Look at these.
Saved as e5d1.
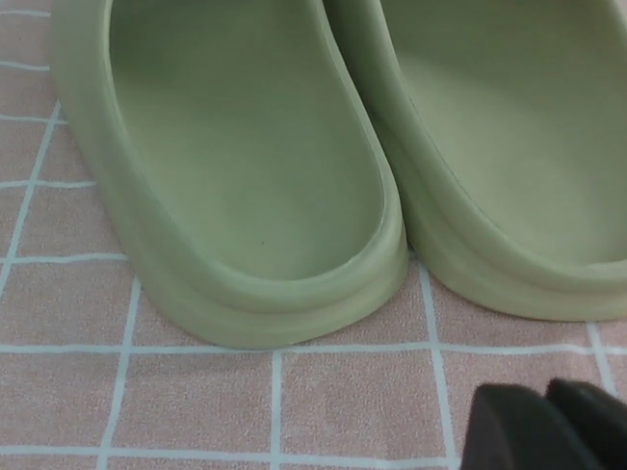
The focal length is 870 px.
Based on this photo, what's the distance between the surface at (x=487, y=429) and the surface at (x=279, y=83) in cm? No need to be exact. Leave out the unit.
24
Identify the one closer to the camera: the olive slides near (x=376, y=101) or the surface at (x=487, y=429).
surface at (x=487, y=429)
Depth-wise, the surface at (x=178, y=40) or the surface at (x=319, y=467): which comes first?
surface at (x=319, y=467)
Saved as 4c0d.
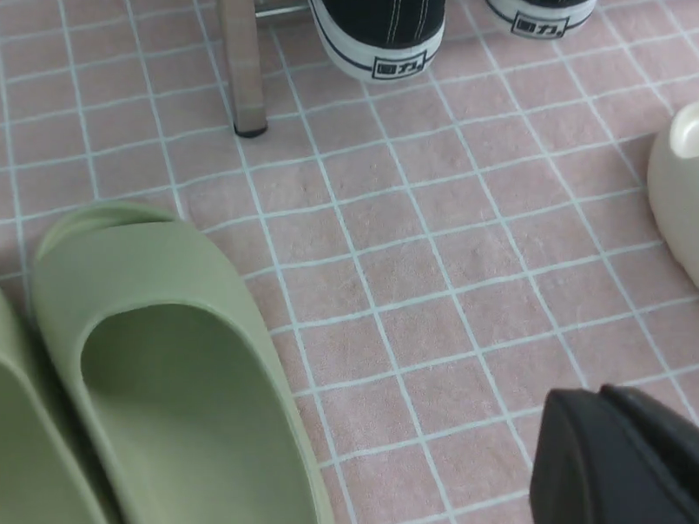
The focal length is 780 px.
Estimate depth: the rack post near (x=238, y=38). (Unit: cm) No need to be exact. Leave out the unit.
44
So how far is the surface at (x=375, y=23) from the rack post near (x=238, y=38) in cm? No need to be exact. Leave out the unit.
8
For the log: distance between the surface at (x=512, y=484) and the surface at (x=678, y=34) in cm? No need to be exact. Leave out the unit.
36
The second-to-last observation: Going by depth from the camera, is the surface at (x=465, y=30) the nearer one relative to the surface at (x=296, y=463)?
no
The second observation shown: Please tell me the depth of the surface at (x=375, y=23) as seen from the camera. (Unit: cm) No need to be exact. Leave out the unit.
41
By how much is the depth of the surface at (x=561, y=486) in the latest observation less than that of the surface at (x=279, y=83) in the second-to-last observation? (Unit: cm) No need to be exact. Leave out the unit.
22
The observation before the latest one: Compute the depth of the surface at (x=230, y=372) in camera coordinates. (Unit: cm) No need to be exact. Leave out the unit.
27
